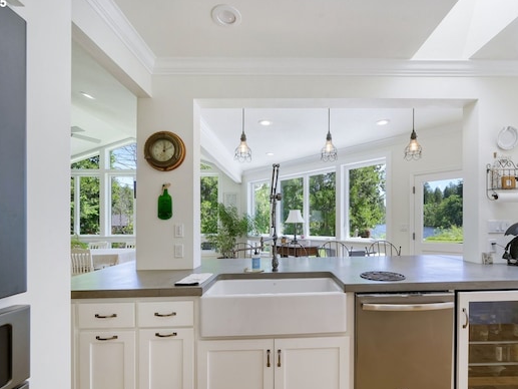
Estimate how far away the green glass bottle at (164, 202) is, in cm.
224.8
